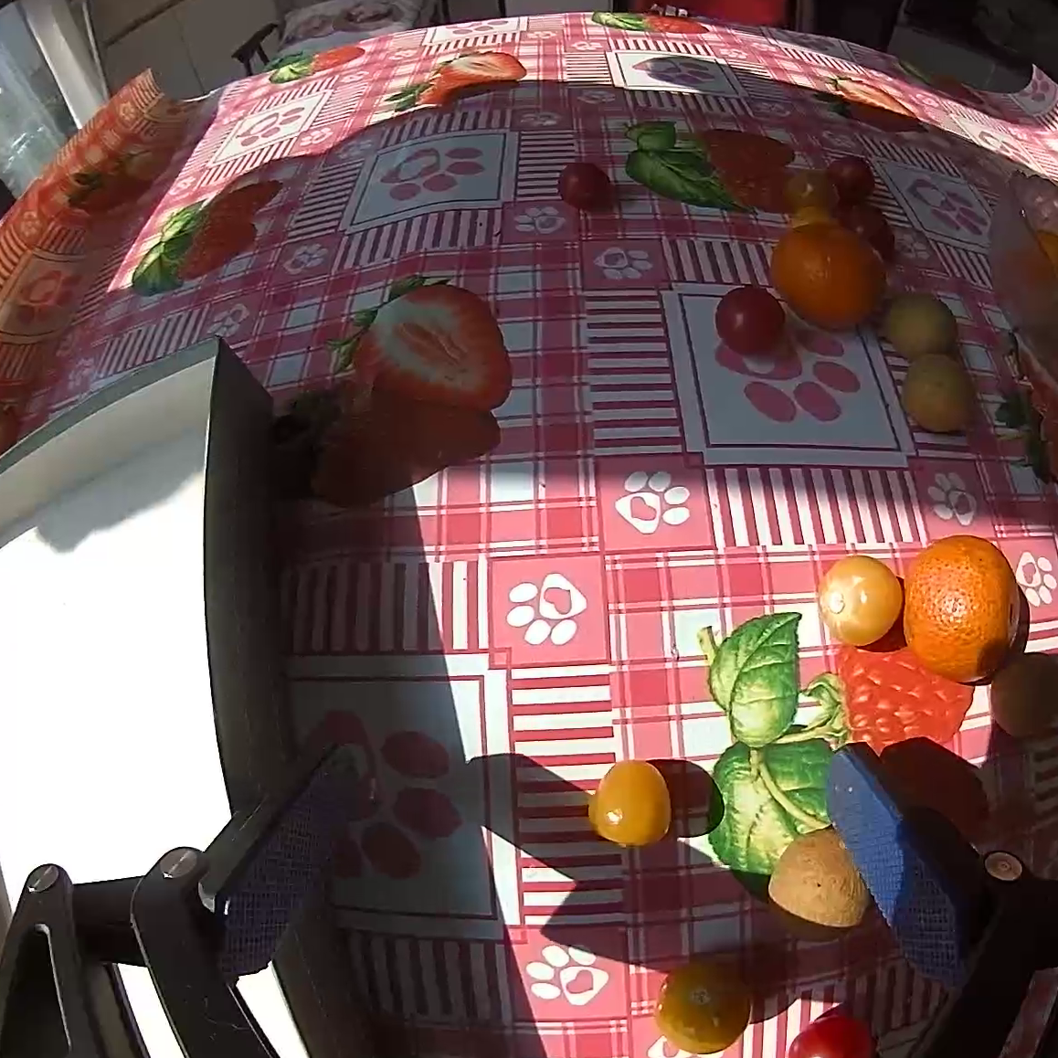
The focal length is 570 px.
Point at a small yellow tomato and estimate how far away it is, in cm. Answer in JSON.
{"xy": [629, 809], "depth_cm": 11.3}
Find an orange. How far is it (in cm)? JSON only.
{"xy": [959, 598], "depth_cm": 11.0}
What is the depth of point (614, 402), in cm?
15.8
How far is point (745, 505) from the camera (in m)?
0.149
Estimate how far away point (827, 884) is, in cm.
10.0
